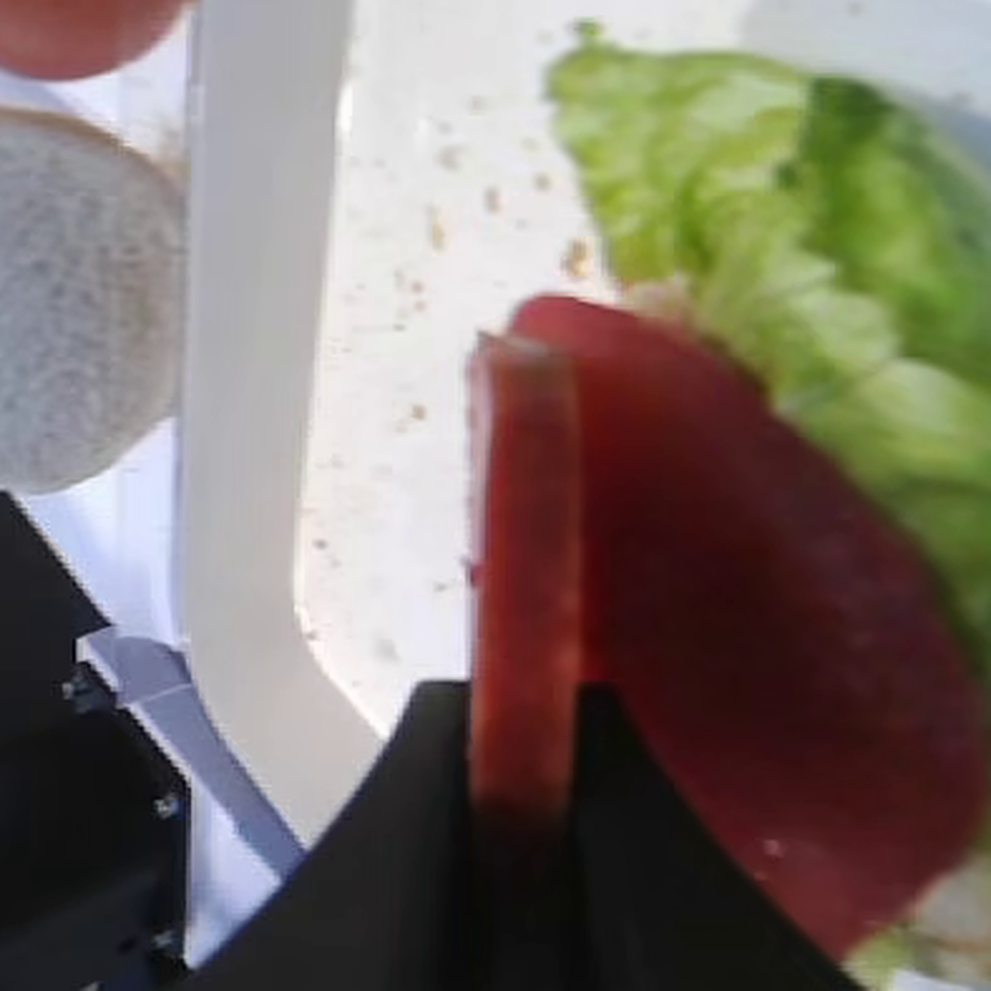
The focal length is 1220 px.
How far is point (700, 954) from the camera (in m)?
0.074
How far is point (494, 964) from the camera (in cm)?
9.0
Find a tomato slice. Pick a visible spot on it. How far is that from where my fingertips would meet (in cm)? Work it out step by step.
Where the fingertips would meet: at (518, 779), depth ≈ 11.9 cm
Tomato slice: at (768, 630), depth ≈ 11.2 cm
Forward = object depth - fingertip depth = 11.2 - 11.9 = -0.7 cm
Right of the fingertips ≈ 2.3 cm
Down from the fingertips ≈ -1.6 cm
Total distance = √(forward² + right² + down²) = √((-0.7)² + 2.3² + (-1.6)²) = 2.9 cm
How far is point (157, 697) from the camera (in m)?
0.445
